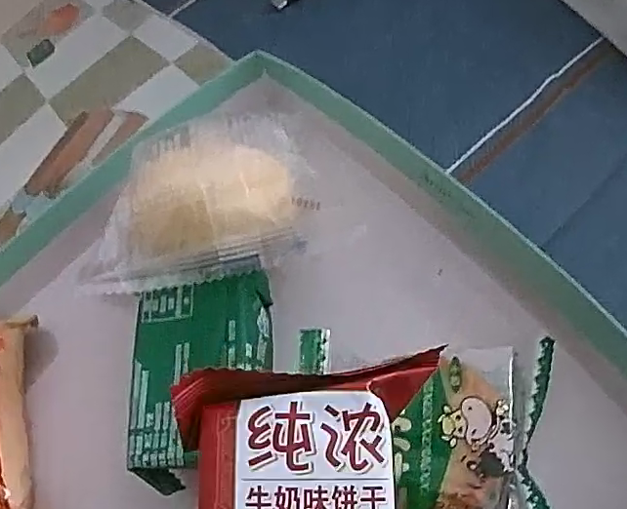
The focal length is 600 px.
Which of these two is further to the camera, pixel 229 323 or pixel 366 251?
pixel 366 251

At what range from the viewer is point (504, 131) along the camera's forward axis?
241mm

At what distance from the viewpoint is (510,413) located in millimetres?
157

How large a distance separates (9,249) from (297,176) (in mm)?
140

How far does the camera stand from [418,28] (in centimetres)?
29.0

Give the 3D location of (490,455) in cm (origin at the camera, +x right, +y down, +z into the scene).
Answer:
(4.9, 5.3, 15.2)

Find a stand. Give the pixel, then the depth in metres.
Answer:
[593, 1], 0.271 metres

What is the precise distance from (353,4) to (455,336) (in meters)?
0.21

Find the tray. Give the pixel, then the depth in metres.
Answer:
[468,207], 0.196 metres

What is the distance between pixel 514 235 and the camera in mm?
180

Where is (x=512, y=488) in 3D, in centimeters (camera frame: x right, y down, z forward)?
(5.6, 6.3, 15.1)

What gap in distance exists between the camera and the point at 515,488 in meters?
0.15

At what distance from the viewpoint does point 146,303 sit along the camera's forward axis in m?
0.20

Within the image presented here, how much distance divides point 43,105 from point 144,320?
0.720 feet

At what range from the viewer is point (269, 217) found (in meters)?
0.19

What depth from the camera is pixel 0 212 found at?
0.996 ft

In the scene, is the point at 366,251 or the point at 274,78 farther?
the point at 274,78

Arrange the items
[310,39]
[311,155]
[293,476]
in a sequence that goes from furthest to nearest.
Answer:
[310,39] → [311,155] → [293,476]

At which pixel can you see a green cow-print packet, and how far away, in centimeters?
[476,461], 15.2 centimeters
